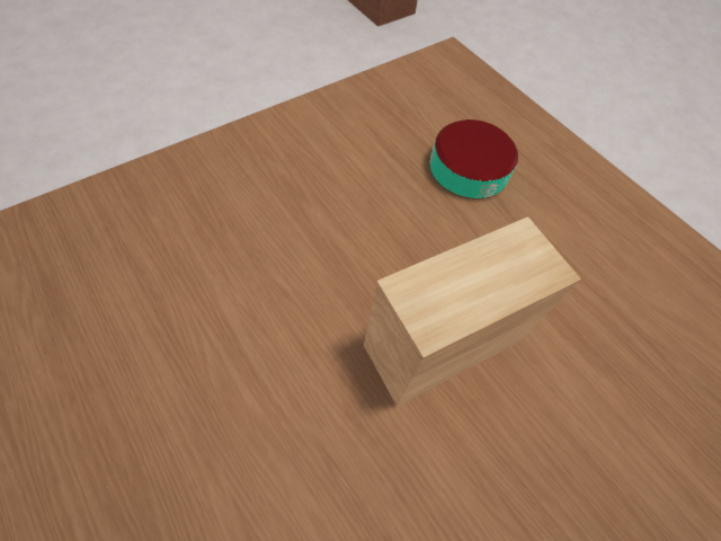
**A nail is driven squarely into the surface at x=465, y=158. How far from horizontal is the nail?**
About 90 degrees

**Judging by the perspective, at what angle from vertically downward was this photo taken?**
About 31 degrees

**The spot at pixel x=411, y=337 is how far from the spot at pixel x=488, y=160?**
About 9.9 in

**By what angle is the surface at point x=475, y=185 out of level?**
About 89 degrees

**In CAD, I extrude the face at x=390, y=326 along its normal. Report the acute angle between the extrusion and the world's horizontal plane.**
About 0 degrees

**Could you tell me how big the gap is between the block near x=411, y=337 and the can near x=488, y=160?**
About 4.1 in

